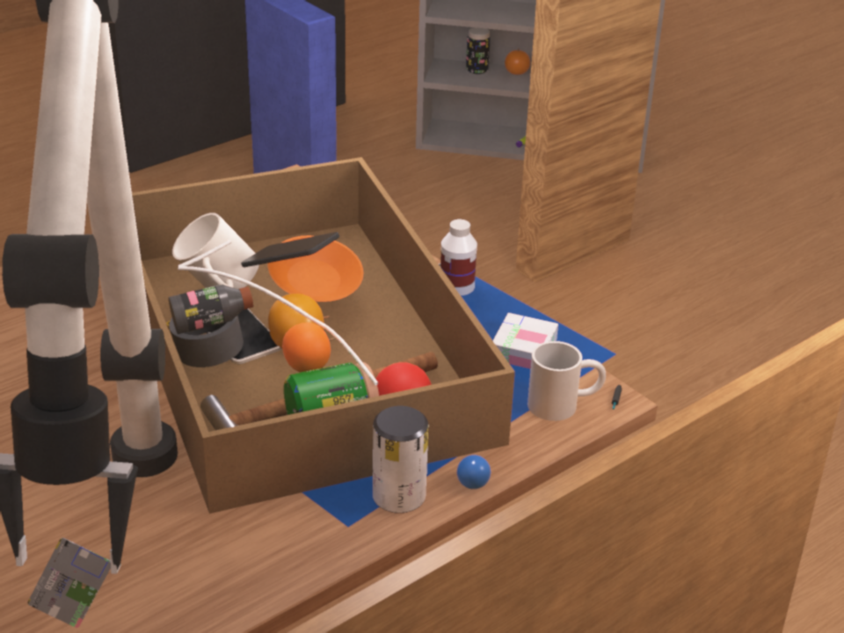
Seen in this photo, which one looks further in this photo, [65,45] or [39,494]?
[39,494]

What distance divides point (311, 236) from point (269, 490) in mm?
442

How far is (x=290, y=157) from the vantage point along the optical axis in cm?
335.4

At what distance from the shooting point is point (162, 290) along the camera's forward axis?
2071 millimetres

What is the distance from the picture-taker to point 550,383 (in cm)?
180.9

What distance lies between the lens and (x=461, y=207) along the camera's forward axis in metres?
3.53

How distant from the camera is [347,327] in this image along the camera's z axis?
2005mm

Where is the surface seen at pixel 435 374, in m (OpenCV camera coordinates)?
(0.019, 0.080, 1.918)

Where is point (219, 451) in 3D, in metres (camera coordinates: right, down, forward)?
(-0.240, 0.160, 1.629)

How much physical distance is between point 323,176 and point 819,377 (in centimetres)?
90.9

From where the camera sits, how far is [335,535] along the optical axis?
165.2cm

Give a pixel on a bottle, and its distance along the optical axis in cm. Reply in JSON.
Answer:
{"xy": [459, 257], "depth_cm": 204.7}

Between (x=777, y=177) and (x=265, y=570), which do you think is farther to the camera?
(x=777, y=177)

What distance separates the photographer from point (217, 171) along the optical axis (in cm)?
364.7

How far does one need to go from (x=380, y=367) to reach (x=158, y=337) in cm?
35.7

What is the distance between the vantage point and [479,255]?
131.44 inches

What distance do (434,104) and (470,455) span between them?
7.523ft

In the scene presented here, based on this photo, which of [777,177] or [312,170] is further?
[777,177]
